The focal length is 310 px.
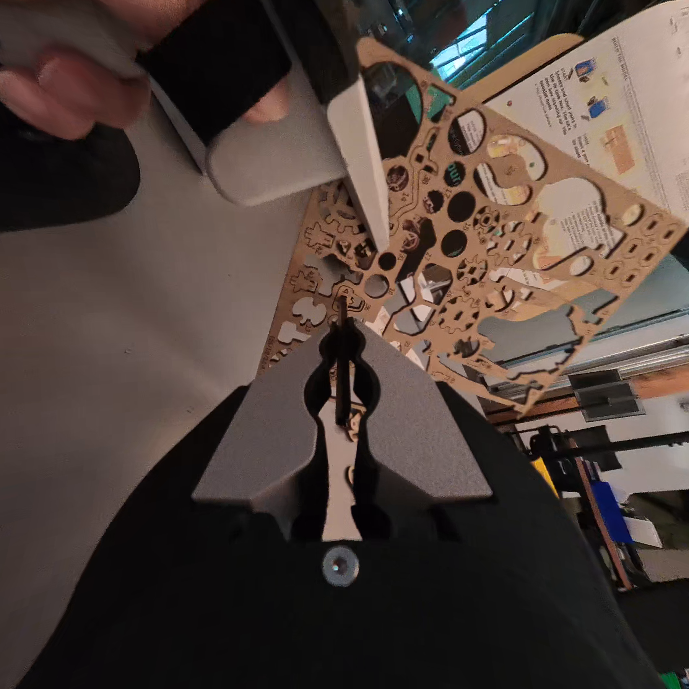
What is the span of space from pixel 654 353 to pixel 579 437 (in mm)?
1799

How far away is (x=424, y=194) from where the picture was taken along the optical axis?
0.458 feet

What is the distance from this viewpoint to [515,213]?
0.483 ft

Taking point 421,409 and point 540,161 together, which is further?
point 540,161

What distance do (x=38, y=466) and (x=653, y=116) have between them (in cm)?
71.0

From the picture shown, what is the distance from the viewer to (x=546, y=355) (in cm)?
396.5

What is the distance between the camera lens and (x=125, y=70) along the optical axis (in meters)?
0.100

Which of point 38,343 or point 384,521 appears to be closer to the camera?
point 38,343

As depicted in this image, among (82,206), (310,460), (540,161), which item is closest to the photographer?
(310,460)

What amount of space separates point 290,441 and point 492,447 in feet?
0.162

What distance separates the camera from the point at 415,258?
15.6 centimetres

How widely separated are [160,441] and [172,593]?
0.128 meters

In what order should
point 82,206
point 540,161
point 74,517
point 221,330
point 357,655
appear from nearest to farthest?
point 357,655 → point 74,517 → point 82,206 → point 221,330 → point 540,161

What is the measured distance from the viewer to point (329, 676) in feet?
0.126

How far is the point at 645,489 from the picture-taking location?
4.437 metres

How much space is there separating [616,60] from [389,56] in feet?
1.707

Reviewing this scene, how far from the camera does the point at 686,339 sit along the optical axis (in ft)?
11.388

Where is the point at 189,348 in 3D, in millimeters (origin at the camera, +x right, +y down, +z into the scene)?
(-93, 3, 185)

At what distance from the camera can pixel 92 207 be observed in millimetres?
163

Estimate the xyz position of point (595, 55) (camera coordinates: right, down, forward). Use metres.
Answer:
(0.328, -0.375, 0.411)

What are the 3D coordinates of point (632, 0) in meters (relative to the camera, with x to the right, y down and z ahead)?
(2.797, -3.318, 3.065)

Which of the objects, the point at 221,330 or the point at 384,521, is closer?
the point at 221,330

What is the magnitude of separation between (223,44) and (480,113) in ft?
0.331
